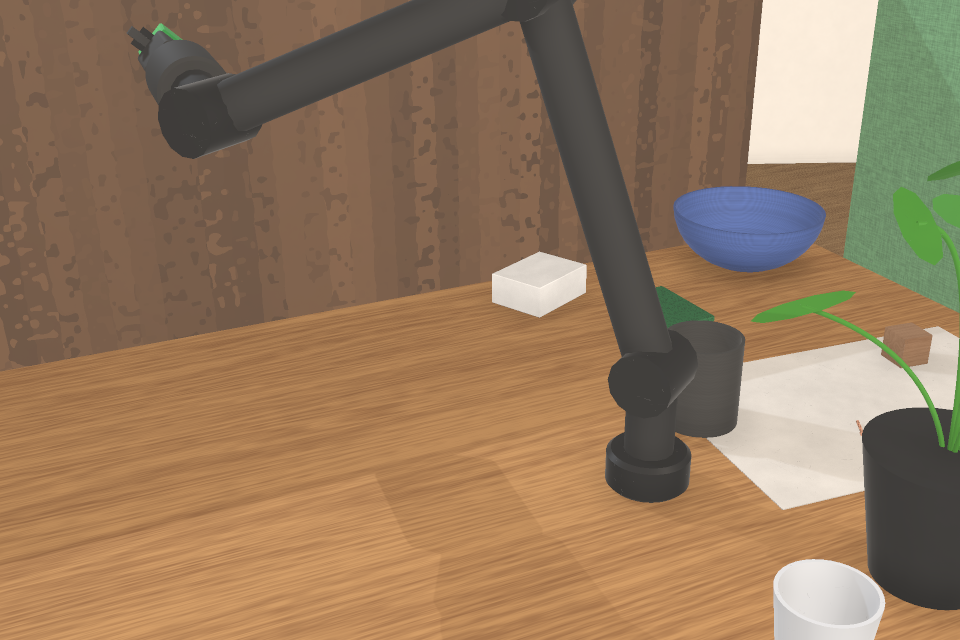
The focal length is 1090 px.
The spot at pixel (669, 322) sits 119.0 centimeters from the camera.
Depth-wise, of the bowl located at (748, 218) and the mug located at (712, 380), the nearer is the mug.
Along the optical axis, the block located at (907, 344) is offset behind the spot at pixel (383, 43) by 30.8 centimeters.
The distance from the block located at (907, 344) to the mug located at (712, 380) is 27.7 centimeters.
